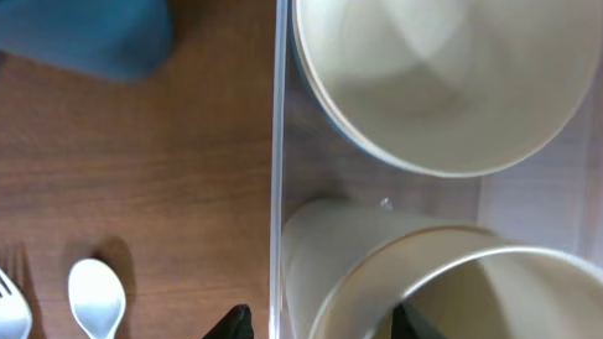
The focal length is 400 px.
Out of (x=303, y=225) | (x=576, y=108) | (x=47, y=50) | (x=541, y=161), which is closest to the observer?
(x=47, y=50)

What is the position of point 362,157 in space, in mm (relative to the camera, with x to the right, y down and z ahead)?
(45, -8, 293)

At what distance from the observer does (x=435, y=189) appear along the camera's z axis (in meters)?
0.301

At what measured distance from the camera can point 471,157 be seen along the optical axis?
210mm

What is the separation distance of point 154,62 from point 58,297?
0.167m

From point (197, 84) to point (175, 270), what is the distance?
0.128m

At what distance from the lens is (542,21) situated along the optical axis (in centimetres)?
23.6

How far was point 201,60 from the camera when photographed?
0.275 m

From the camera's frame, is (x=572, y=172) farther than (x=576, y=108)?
Yes

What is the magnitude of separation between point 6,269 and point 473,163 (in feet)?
0.964

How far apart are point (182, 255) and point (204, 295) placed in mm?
32

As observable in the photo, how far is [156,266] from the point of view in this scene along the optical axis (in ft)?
0.915

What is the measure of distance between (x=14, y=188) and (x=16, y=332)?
0.093 metres

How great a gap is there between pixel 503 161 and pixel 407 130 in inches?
2.62

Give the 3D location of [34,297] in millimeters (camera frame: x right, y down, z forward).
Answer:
(-175, 84, 270)

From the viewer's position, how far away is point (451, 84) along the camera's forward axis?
270mm

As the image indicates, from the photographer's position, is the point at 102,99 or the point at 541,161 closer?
the point at 102,99

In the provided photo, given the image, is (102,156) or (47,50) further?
(102,156)

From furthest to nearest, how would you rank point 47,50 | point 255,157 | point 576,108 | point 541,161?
1. point 541,161
2. point 255,157
3. point 576,108
4. point 47,50

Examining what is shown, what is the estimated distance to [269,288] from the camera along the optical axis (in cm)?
29.0

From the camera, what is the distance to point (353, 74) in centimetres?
27.4

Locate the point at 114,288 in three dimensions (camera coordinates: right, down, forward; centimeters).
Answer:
(-12.3, 7.9, 27.0)

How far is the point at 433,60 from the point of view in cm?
27.2
